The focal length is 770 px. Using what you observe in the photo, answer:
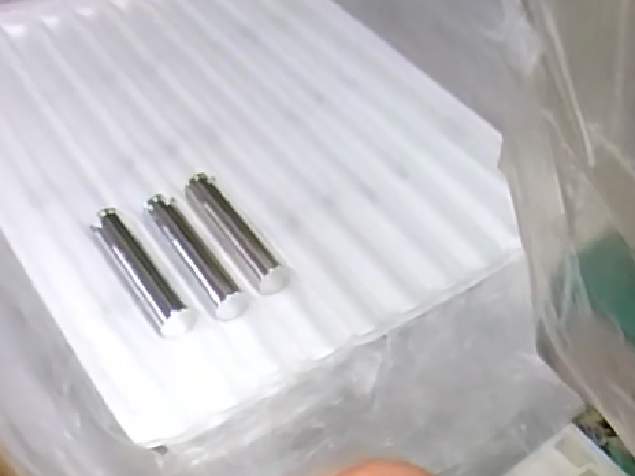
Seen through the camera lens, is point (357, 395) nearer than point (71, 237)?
Yes

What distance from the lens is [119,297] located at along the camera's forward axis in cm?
43.3

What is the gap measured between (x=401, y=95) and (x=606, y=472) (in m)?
0.294

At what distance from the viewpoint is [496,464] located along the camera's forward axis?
1.262 feet

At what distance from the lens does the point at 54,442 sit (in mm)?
394

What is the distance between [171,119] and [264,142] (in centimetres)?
7.3

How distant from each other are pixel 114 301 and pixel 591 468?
0.270m

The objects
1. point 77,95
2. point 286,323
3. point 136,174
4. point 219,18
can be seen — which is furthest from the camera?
point 219,18

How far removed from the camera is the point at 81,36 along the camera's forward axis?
628 millimetres

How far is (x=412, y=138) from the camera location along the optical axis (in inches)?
20.81

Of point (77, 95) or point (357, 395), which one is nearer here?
point (357, 395)

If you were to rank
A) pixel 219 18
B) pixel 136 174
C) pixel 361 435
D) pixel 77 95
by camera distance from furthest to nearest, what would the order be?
pixel 219 18 → pixel 77 95 → pixel 136 174 → pixel 361 435

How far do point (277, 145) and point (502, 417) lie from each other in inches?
9.60

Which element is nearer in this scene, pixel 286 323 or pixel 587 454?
pixel 587 454

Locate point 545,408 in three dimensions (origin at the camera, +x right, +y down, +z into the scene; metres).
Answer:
(0.116, 0.087, 0.386)

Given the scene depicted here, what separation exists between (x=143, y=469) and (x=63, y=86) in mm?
324

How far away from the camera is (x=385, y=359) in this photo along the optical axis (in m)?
0.385

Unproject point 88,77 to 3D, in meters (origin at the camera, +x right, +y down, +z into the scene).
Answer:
(-0.168, -0.118, 0.580)

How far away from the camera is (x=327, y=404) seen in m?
0.382

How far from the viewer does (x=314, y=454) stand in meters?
0.381

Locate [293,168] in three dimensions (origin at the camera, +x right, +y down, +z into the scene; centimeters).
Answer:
(-1.6, -4.5, 50.9)

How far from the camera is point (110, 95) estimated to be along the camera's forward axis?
56.8cm

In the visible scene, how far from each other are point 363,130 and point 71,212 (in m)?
0.197
